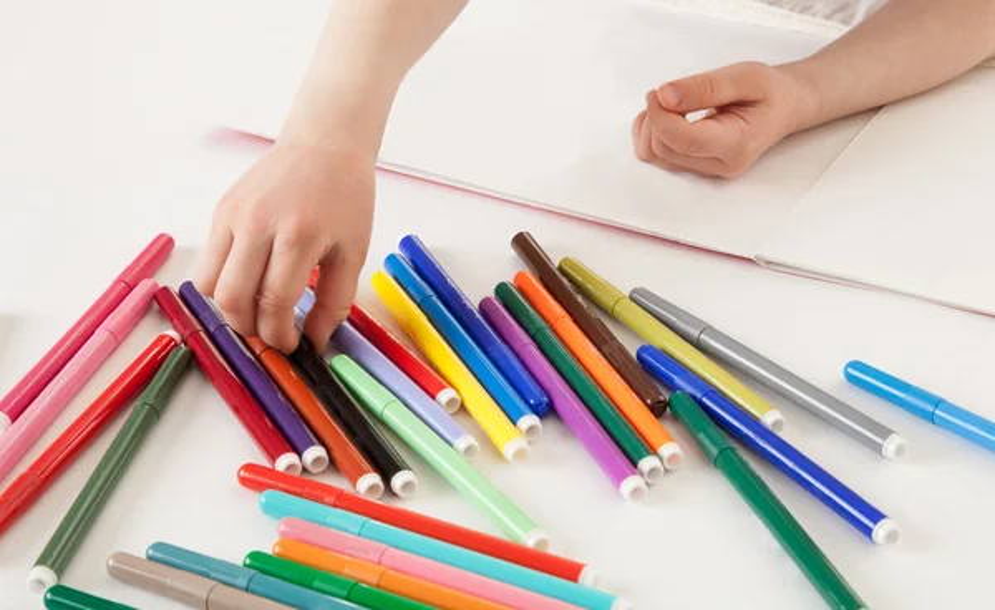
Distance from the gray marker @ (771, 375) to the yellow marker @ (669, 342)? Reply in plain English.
Going straight from the yellow marker @ (669, 342) to the gray marker @ (771, 375) covers 4.6 cm.
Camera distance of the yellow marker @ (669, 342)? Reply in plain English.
The scene depth at the yellow marker @ (669, 342) is 76.2 cm.
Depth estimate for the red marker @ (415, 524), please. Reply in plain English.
From the look of it, the red marker @ (415, 524) is 67.8 cm from the camera.
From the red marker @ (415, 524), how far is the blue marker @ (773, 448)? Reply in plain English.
The red marker @ (415, 524) and the blue marker @ (773, 448) are 14.0 cm apart.
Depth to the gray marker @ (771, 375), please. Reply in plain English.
The gray marker @ (771, 375) lies at roughly 74.2 cm from the camera.
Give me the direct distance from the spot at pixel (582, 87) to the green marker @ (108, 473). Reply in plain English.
Going straight from the spot at pixel (582, 87) to the green marker @ (108, 473) covers 35.7 cm.
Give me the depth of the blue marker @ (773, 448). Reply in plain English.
The blue marker @ (773, 448) lies at roughly 70.4 cm from the camera.
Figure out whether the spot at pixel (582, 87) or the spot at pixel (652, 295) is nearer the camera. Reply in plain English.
Measured from the camera, the closer of the spot at pixel (652, 295) and the spot at pixel (582, 87) is the spot at pixel (652, 295).
